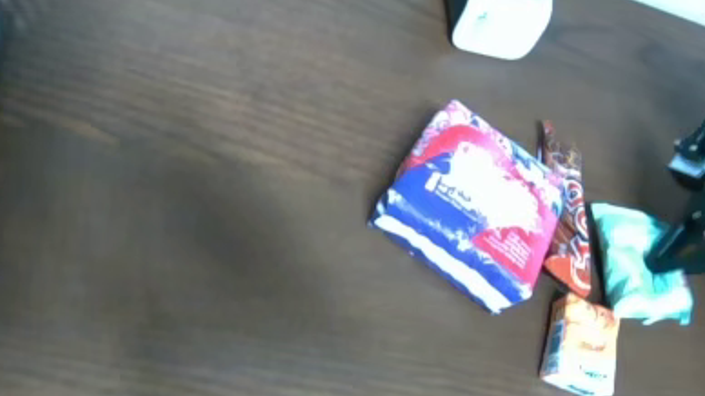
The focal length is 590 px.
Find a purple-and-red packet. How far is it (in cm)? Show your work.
Pixel: (471, 200)
Opposite edges: (408, 158), (544, 256)
Apparent span = sqrt((544 - 408)**2 + (256 - 158)**2) = 168 px
Physical span ~ 13.6 cm
Depth = focal length * physical span / apparent span = 590 * 13.6 / 168 = 47.8 cm
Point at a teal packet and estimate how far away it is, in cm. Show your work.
Pixel: (649, 297)
Opposite edges: (634, 212), (653, 323)
Apparent span = sqrt((653 - 634)**2 + (323 - 212)**2) = 113 px
Physical span ~ 10.2 cm
Depth = focal length * physical span / apparent span = 590 * 10.2 / 113 = 53.3 cm
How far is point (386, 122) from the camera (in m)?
0.517
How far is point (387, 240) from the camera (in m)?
0.477
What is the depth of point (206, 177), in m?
0.439
